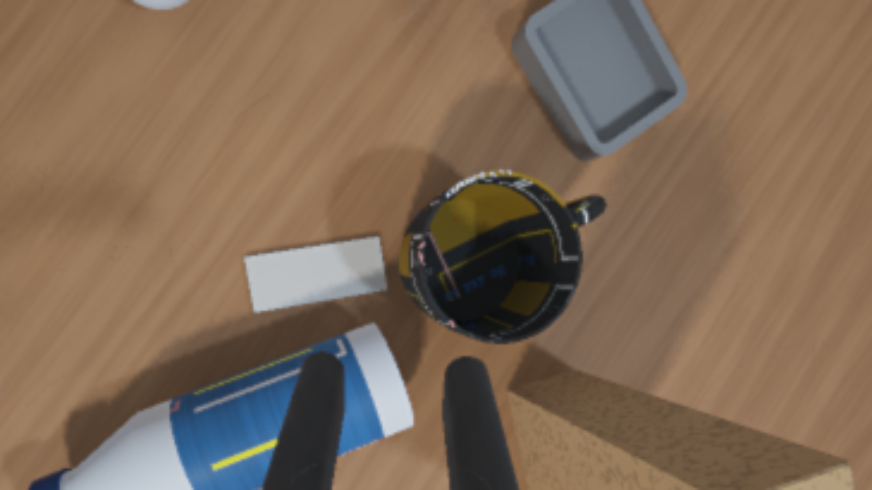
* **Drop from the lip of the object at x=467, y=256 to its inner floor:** 6 cm
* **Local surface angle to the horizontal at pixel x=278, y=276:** 0 deg
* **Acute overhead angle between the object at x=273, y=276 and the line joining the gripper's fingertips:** 11 deg
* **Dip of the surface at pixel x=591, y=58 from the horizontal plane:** 0 deg
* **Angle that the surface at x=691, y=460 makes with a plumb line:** 0 deg
